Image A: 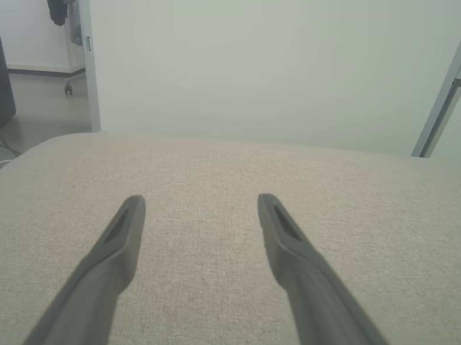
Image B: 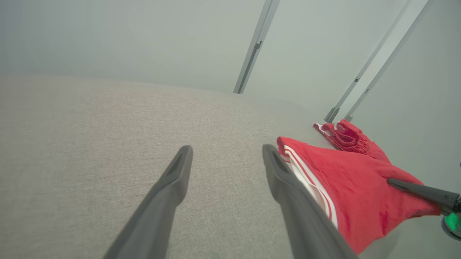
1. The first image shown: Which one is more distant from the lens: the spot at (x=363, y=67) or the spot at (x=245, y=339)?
spot at (x=363, y=67)
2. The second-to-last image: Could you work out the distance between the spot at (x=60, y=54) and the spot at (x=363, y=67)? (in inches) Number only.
102.7
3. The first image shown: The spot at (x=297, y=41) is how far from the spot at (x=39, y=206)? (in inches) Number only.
27.1
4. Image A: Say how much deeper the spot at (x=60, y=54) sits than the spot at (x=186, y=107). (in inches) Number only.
63.8
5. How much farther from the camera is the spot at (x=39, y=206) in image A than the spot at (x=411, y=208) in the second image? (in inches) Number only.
2.3
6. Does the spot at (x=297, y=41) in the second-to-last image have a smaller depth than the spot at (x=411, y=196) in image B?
No.
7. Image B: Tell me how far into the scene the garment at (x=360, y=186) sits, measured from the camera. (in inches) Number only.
10.4
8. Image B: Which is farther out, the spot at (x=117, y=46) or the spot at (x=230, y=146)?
spot at (x=117, y=46)
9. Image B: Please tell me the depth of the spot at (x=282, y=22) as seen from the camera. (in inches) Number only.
29.7
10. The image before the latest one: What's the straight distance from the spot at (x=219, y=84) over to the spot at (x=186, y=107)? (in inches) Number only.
4.5
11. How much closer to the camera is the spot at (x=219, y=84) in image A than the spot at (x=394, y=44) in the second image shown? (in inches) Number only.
7.7
